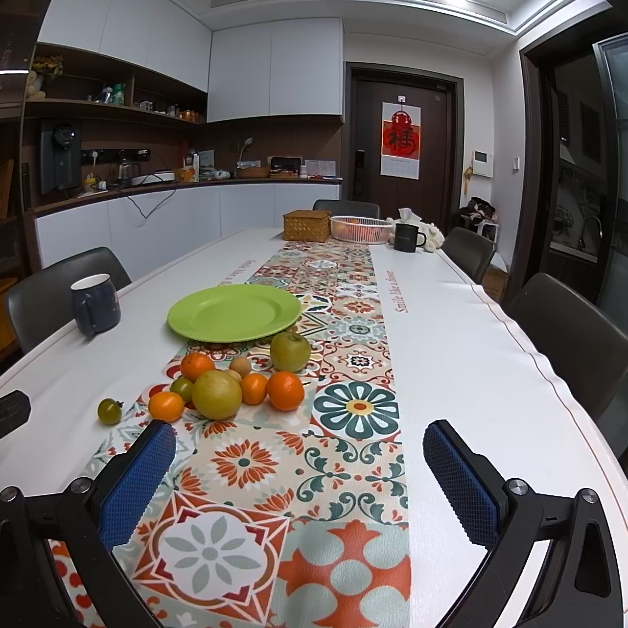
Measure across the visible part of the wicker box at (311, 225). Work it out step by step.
Actual size ≈ 17.1 cm
Edge pixels: (283, 225), (329, 226)
Apparent size = √((329 - 283)² + (226 - 225)²) = 46 px
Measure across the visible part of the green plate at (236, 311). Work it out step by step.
Actual size ≈ 21.5 cm
Edge pixels: (167, 318), (300, 308)
Apparent size = √((300 - 167)² + (318 - 308)²) = 133 px
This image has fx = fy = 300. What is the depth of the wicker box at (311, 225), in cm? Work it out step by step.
Depth = focal length × actual size / apparent size = 300 × 17.1 / 46 = 111.5 cm
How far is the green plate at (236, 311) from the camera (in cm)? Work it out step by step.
Depth = focal length × actual size / apparent size = 300 × 21.5 / 133 = 48.5 cm
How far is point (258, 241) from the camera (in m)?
1.087
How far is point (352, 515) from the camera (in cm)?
19.9
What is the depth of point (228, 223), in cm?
216.7
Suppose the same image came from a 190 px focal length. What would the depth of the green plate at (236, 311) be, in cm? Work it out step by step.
Depth = focal length × actual size / apparent size = 190 × 21.5 / 133 = 30.7 cm
